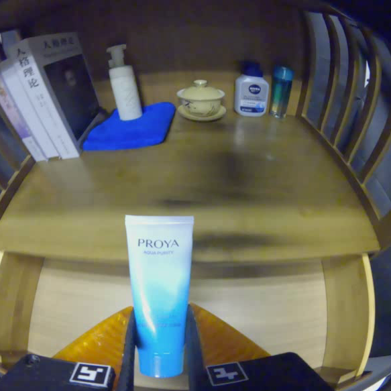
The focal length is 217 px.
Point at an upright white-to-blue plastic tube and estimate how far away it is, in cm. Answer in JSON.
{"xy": [158, 290], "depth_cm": 11.6}
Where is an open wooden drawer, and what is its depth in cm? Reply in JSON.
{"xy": [11, 307], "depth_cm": 23.1}
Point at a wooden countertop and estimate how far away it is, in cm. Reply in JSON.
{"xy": [198, 200], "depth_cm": 24.2}
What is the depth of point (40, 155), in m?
0.32
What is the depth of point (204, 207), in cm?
23.5
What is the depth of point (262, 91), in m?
0.30
